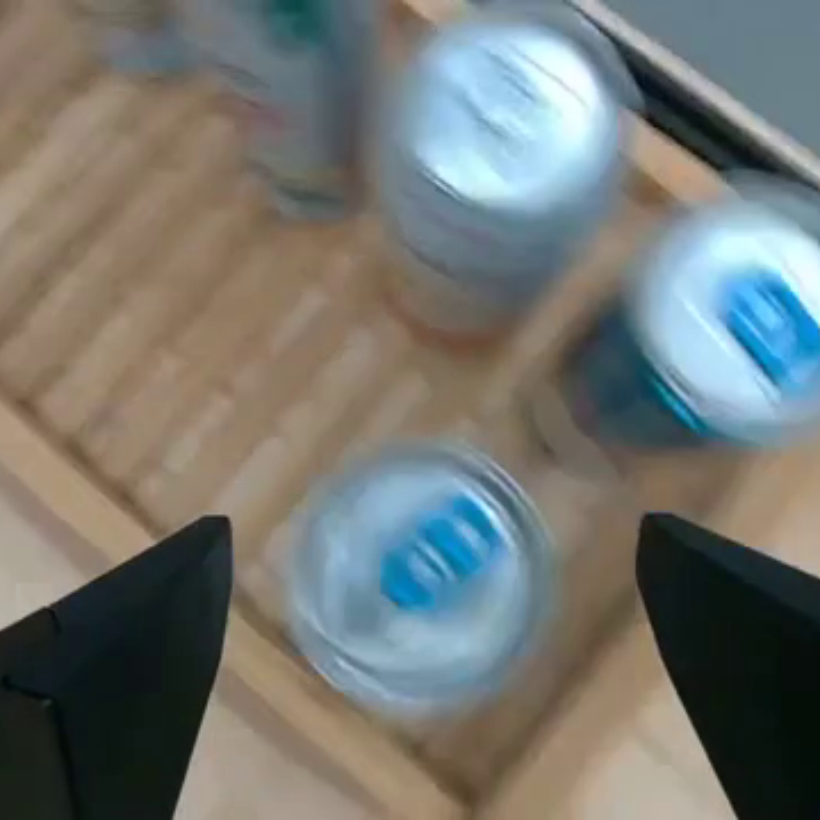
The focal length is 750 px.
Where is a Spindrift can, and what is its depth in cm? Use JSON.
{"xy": [736, 349], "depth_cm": 15.1}
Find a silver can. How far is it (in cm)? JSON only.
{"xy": [499, 183], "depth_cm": 17.1}
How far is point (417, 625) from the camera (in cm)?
13.3
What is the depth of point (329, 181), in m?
0.271
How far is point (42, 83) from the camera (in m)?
0.318
